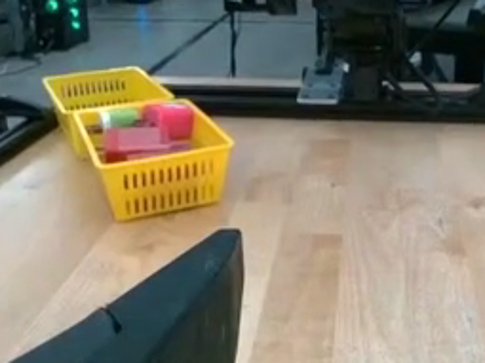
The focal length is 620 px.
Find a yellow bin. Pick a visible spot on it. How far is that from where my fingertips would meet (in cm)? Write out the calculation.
Where the fingertips would meet: pixel (374, 249), depth ~ 11.0 cm
Yellow bin: pixel (156, 185), depth ~ 49.4 cm
Ahead = object depth - fingertip depth = 49.4 - 11.0 = 38.4 cm
Right of the fingertips ~ -13.8 cm
Down from the fingertips ~ 1.6 cm
Distance = sqrt(ahead**2 + right**2 + down**2) = sqrt(38.4**2 + (-13.8)**2 + 1.6**2) = 40.8 cm
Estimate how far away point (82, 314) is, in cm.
39.2
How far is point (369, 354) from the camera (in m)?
0.36
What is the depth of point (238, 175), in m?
0.60
